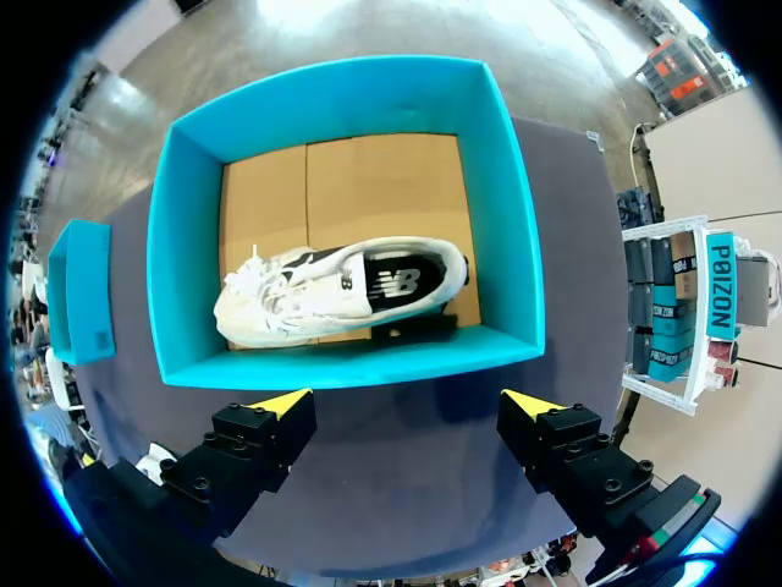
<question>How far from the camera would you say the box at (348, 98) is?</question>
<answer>21.9 centimeters.</answer>
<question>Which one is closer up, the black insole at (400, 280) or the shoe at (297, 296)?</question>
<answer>The shoe.</answer>
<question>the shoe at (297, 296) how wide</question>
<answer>7.1 centimeters.</answer>
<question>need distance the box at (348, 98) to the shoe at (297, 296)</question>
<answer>22.7 centimeters.</answer>
